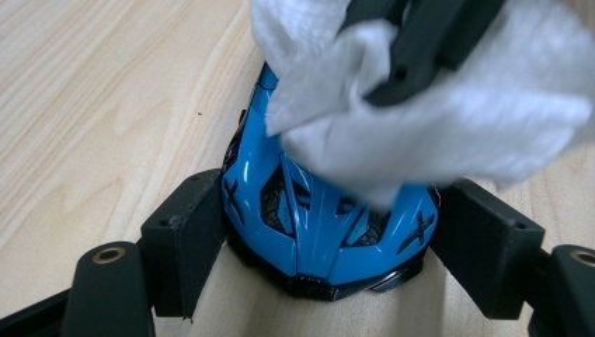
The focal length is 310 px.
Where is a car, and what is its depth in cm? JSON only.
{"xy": [336, 249], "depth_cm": 8.7}
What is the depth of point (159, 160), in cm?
12.4
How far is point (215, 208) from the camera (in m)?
0.083
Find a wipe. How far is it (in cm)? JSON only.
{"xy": [501, 114], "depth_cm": 5.8}
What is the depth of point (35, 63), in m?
0.153
